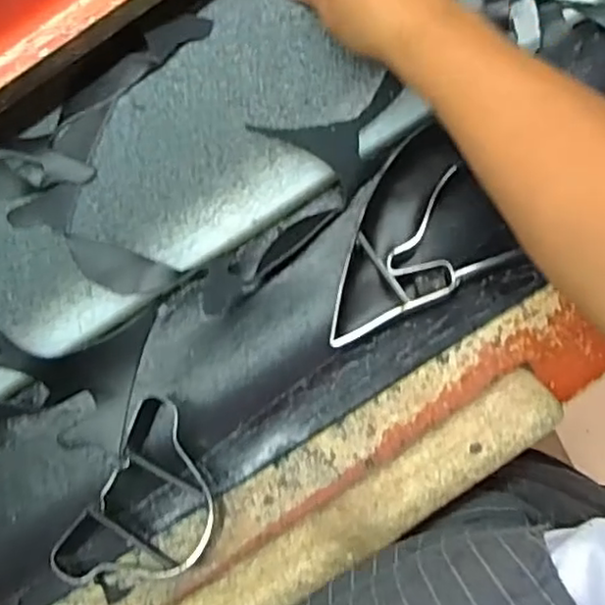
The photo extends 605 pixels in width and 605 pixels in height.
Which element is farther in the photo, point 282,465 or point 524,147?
point 282,465

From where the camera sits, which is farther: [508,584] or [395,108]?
[395,108]

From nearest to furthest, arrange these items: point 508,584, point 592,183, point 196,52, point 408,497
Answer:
point 508,584 → point 592,183 → point 408,497 → point 196,52

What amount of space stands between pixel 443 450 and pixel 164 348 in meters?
0.210

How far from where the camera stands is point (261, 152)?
0.475 meters

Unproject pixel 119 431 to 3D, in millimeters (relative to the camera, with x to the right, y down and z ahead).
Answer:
(-135, 95, 493)

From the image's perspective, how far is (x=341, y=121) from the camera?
1.547 ft

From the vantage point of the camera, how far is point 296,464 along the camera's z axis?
1.564 ft

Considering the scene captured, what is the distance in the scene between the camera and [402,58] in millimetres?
408

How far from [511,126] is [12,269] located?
345 mm

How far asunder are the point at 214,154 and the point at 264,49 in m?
0.085

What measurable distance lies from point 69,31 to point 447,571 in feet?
1.223

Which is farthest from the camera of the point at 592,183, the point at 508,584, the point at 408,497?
the point at 408,497

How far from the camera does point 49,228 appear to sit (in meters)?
0.473

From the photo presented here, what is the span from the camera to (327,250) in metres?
0.503

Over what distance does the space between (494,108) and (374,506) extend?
25.2 centimetres

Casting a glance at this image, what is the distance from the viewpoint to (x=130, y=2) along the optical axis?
1.374ft

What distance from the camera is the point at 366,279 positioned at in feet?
1.614

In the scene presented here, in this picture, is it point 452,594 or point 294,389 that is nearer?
point 452,594

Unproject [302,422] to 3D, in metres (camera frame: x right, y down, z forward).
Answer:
(0.000, 0.083, 0.473)

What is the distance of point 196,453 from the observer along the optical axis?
0.479 metres

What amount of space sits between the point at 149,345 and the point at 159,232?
86 millimetres

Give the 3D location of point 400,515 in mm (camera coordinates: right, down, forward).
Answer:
(62, 134, 436)
